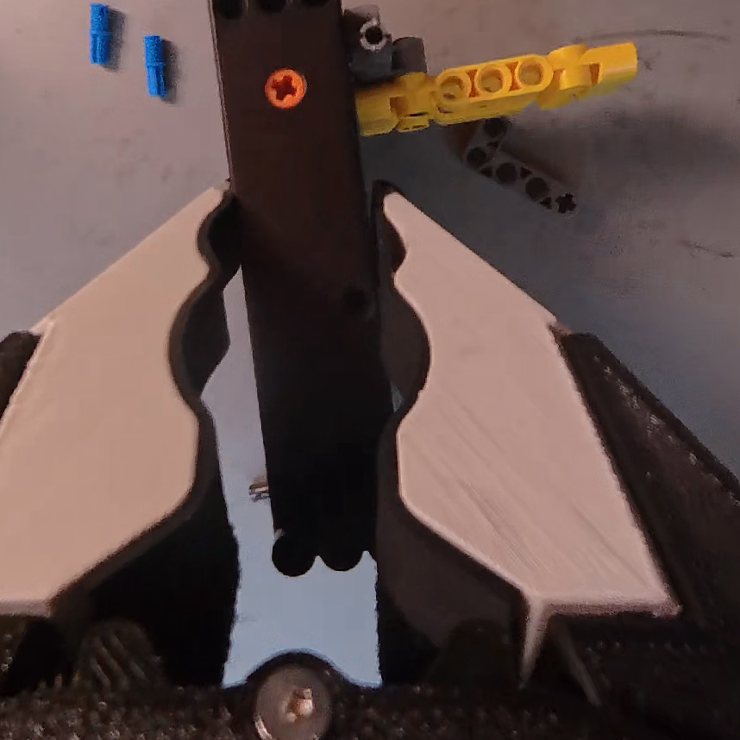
Say the depth of the surface at x=405, y=396.
A. 11 cm
B. 24 cm
Answer:
A.
Where along the depth axis is the surface at x=8, y=84, counting from the camera?
A. 6 cm
B. 18 cm
C. 10 cm
D. 33 cm
Answer:
B.
I'm wondering how far the surface at x=304, y=3 is from the surface at x=498, y=15.
A. 7 cm
B. 3 cm
Answer:
A.
Is the surface at x=498, y=15 more in the foreground than the surface at x=654, y=495?
A. No
B. Yes
Answer:
A.
How far does the surface at x=454, y=266 lie from the point of view of this shot?
A. 11 cm
B. 23 cm
Answer:
A.
